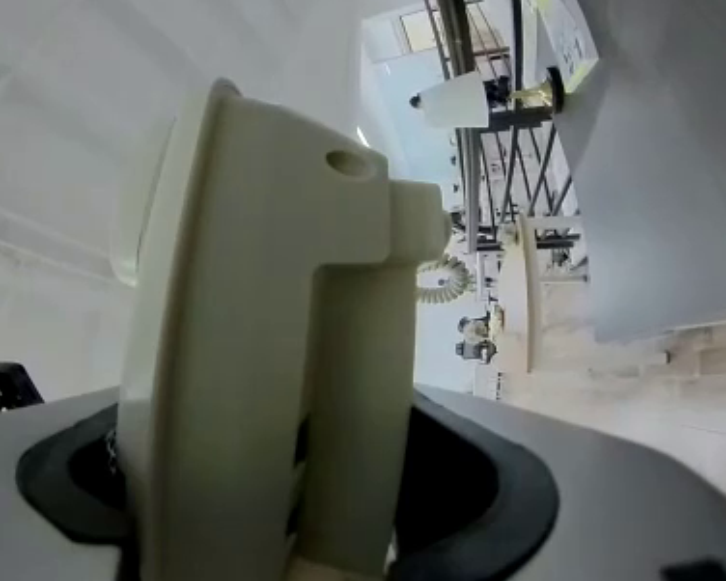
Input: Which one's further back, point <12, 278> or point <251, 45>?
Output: point <251, 45>
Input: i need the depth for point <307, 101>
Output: approximately 3.49 m
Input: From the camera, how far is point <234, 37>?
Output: approximately 2.72 m
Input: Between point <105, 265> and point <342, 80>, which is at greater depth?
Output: point <342, 80>
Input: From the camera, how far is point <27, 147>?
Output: approximately 0.98 m
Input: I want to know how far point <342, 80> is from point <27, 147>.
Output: approximately 3.82 m
